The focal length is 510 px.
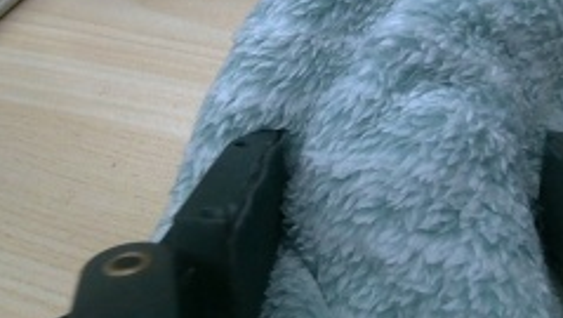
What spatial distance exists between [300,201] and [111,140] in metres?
0.096

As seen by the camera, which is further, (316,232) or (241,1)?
(241,1)

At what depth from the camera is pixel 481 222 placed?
7.2 centimetres

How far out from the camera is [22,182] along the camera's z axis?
0.539ft

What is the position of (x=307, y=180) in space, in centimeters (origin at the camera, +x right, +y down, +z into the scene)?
(0.5, 0.3, 8.6)

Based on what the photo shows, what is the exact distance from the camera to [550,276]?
79mm

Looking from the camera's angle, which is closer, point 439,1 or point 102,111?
point 439,1

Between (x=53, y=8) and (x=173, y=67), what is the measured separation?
0.065m

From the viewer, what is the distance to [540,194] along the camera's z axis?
0.083 metres

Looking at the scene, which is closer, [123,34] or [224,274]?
[224,274]

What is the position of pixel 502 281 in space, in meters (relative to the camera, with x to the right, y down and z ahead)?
(0.031, 0.017, 0.068)

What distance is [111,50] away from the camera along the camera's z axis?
0.616 feet

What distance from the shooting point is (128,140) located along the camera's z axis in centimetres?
16.4

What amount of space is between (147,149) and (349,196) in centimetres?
9.5

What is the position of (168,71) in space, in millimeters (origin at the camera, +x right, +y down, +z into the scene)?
(-36, -29, 176)

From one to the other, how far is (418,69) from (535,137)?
0.084 feet

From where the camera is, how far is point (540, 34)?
0.262 feet

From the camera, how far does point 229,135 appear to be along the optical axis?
9.4cm

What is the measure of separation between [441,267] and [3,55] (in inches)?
7.23

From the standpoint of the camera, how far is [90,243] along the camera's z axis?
0.147 m

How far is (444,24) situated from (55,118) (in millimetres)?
137
